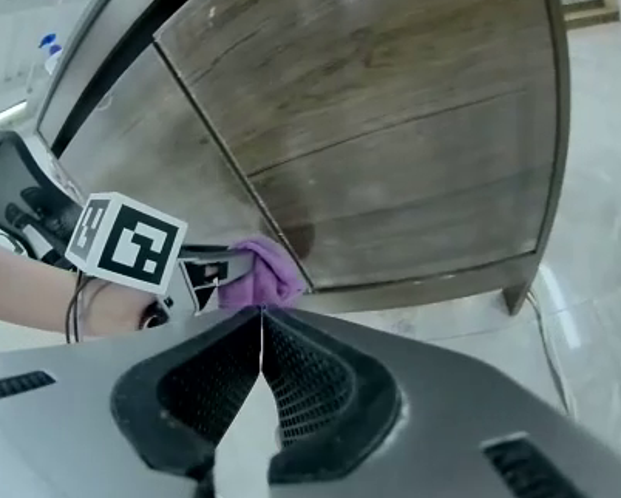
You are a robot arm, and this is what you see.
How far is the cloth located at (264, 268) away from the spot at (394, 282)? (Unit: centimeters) 22.1 centimeters
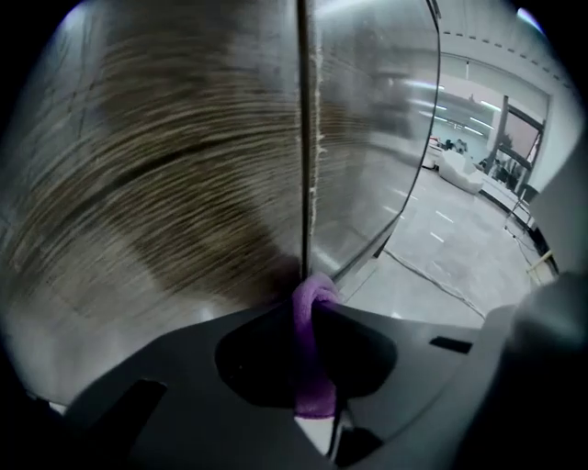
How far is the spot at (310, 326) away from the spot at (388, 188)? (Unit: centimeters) 17.2 centimeters
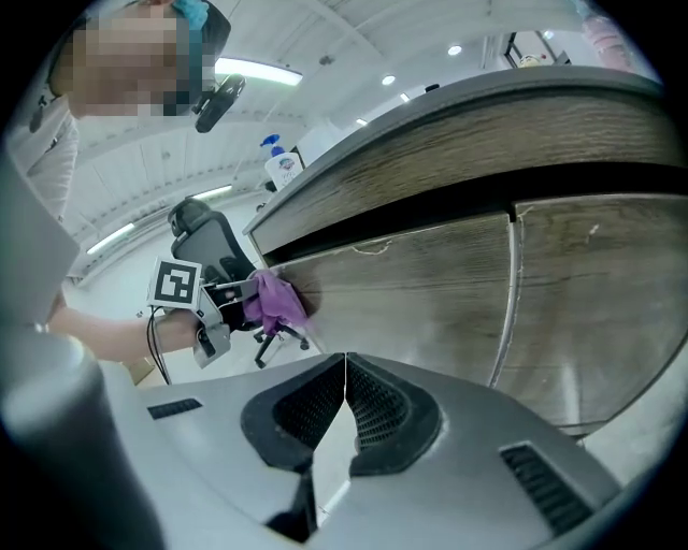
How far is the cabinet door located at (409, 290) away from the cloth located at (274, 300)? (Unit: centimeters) 23.0 centimeters
